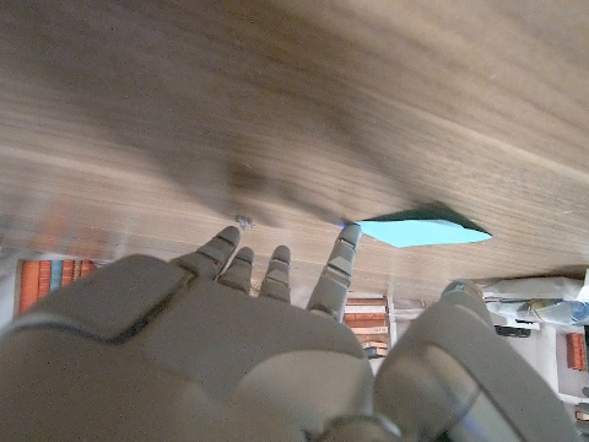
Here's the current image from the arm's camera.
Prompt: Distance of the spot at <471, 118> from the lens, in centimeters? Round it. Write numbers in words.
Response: nine centimetres

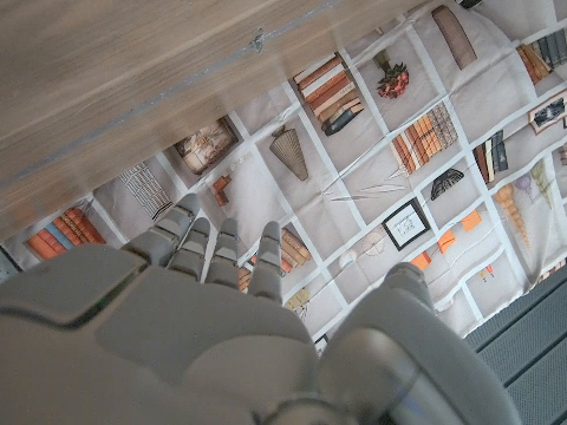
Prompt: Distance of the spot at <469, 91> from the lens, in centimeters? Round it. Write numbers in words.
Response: seventy-seven centimetres

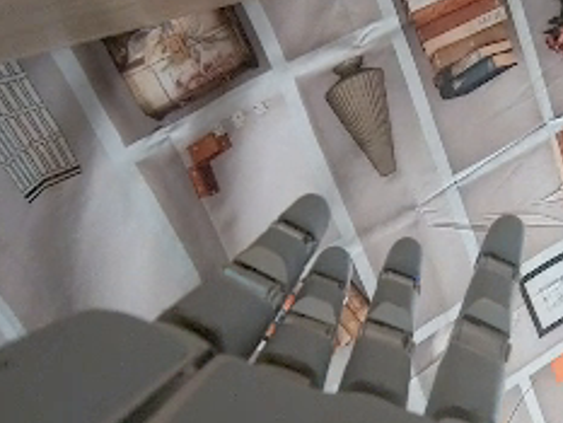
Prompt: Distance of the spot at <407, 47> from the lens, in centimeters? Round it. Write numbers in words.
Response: sixty-seven centimetres

